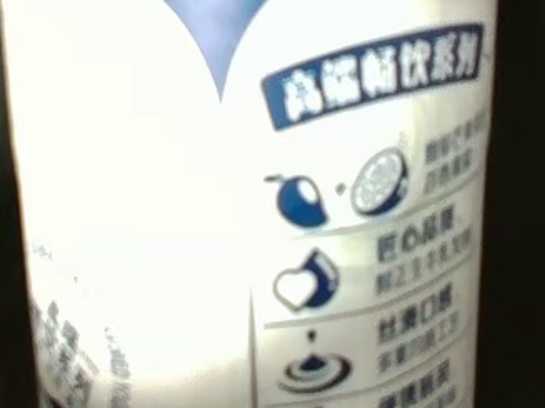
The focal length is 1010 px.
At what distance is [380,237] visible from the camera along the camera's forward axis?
0.320ft

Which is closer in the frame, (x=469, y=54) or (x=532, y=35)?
(x=469, y=54)

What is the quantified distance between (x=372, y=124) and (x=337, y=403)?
0.029 meters

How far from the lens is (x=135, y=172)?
0.304ft

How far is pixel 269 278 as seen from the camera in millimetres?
96

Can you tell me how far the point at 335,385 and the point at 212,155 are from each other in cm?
2.7

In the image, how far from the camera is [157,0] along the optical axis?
86 mm

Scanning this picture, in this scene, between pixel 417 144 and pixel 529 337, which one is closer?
pixel 417 144

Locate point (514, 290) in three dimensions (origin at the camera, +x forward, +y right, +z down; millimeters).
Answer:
(156, 36, 13)

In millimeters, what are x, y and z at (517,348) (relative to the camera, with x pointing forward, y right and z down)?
(160, 38, 22)

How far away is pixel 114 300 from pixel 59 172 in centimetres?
1.3

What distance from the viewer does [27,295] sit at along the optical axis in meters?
0.149

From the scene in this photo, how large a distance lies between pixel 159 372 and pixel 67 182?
2.1 centimetres

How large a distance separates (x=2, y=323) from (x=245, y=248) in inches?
2.70

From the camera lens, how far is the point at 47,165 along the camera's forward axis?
0.321ft

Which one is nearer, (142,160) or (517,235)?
(142,160)

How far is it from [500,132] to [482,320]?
30mm

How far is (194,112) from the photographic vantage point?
0.090 metres

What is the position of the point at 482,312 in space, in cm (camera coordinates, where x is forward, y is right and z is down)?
(15.7, 3.2, 1.6)

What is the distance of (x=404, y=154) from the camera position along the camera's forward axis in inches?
3.78

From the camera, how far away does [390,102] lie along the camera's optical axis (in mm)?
94
